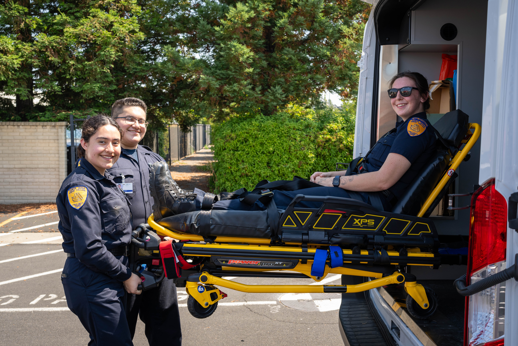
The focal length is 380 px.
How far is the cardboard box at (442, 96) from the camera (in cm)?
381.6
